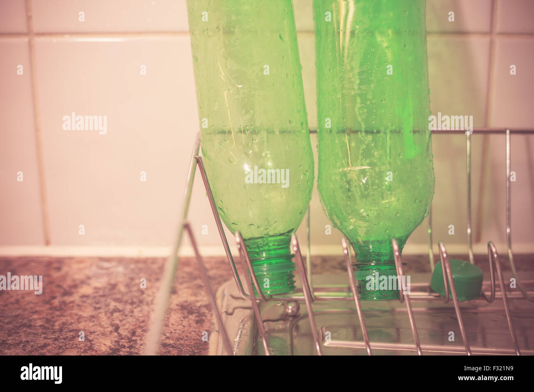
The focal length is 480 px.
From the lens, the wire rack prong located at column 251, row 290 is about 24.1 cm away.
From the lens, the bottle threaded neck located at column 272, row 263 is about 25.0 cm away.
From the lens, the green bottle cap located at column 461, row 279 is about 29.9 cm away.
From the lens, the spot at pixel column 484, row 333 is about 30.0 cm away.
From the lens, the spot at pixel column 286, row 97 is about 27.4 cm away.
